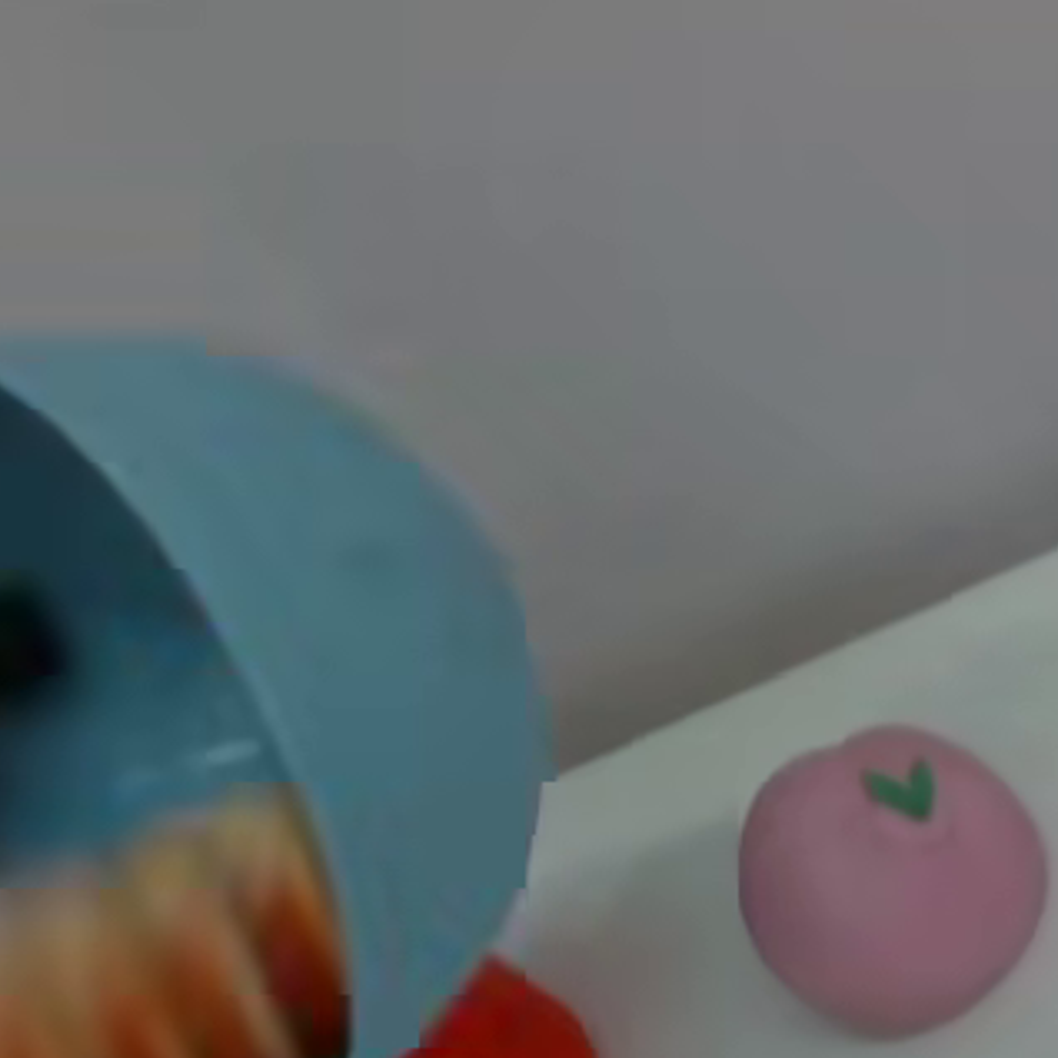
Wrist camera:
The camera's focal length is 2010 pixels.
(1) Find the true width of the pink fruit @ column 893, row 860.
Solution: Approximately 7 centimetres
